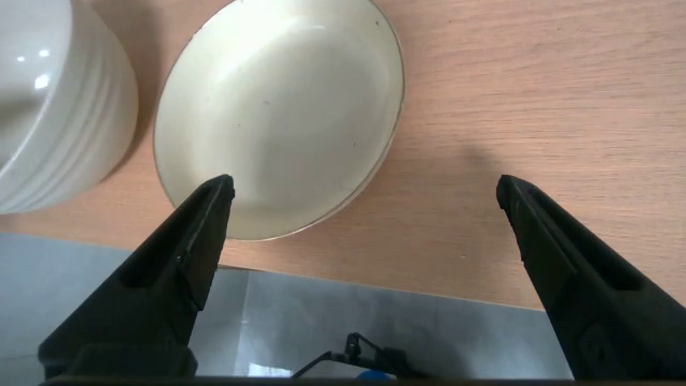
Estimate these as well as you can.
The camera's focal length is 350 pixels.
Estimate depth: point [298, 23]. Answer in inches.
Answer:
7.8 inches.
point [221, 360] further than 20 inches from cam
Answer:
Yes.
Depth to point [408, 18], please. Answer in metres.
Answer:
0.206 metres.
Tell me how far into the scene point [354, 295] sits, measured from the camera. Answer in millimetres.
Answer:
946 millimetres.
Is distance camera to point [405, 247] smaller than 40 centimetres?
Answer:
Yes.
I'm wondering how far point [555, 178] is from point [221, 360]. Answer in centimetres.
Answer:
103.5 centimetres.
